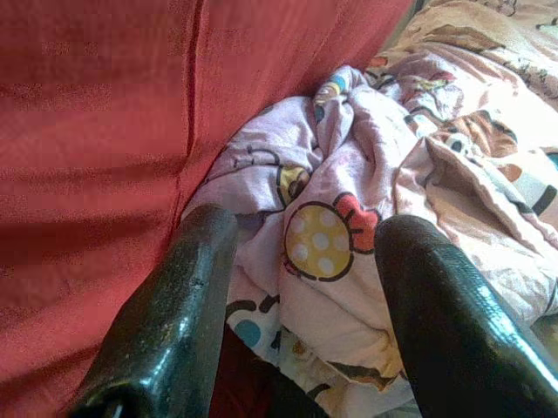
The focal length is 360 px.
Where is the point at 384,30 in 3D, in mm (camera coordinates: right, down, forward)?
(180, -309, 600)

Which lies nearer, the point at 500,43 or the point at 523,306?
the point at 523,306

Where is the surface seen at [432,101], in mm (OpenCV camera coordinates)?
(259, -184, 593)

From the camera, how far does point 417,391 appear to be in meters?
0.077

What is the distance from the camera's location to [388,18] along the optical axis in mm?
566

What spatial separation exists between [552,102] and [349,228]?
1.861 ft

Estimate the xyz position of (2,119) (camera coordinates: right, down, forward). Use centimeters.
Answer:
(-9.1, -2.9, 11.5)

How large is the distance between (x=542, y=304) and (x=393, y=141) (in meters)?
0.193

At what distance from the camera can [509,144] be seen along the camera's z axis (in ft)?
1.608

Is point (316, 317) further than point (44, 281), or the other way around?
point (316, 317)

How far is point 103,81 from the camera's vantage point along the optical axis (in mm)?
141

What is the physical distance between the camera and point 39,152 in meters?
0.132

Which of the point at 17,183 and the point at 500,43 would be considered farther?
the point at 500,43

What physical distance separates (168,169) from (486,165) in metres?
0.317

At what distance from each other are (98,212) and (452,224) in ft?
0.918

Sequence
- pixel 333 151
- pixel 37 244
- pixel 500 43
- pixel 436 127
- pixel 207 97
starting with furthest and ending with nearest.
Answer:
1. pixel 500 43
2. pixel 436 127
3. pixel 333 151
4. pixel 207 97
5. pixel 37 244

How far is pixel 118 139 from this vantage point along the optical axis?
16.7 centimetres

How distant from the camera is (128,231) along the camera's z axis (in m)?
0.228

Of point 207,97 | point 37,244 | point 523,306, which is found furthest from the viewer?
point 523,306

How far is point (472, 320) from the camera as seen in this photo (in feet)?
0.191

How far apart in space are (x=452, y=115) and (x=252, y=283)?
1.432 feet

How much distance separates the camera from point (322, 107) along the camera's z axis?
43.1cm

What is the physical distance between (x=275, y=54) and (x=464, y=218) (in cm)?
22.2
